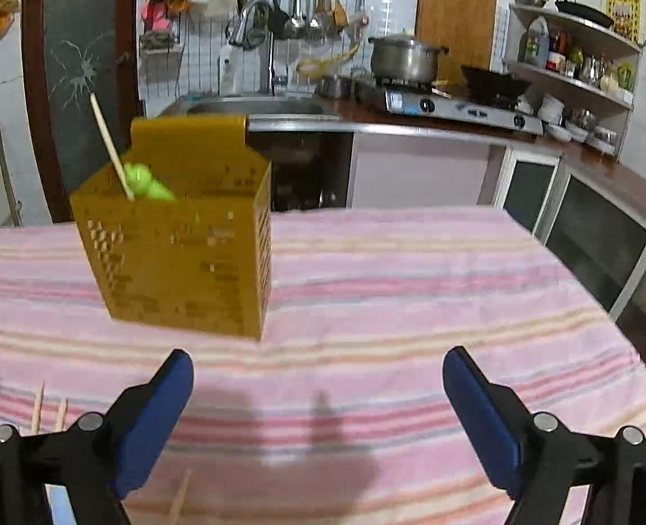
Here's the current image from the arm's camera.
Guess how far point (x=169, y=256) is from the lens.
243 mm
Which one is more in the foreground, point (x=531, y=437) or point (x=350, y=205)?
Point (x=531, y=437)
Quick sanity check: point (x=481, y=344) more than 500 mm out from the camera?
No
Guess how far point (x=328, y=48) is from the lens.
1268 mm
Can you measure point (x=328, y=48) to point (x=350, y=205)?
726 mm
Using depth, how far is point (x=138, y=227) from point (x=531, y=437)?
255 mm
